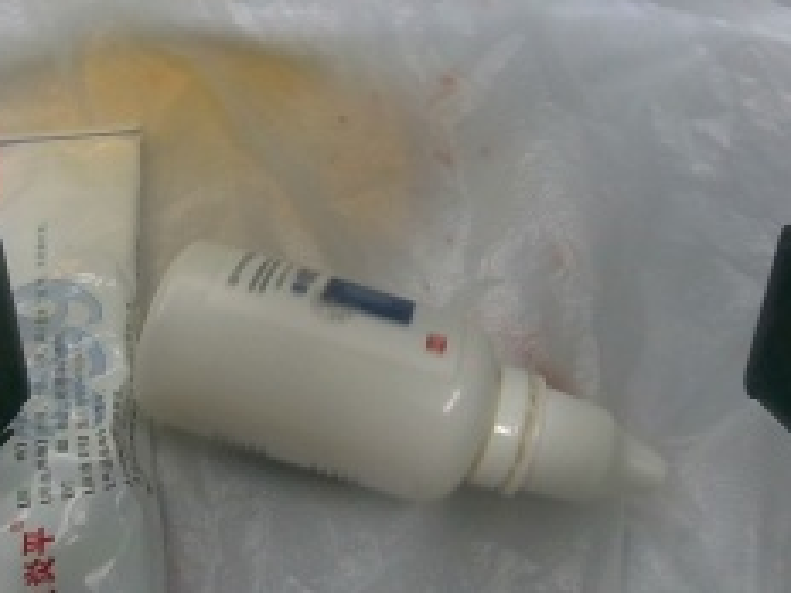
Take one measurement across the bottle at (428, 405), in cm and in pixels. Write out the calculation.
True span ~ 9.3 cm
Edges: (145, 317), (662, 479)
Apparent span = sqrt((662 - 145)**2 + (479 - 317)**2) = 542 px
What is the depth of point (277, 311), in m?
0.12
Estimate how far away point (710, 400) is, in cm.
14.4
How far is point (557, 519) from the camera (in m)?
0.13
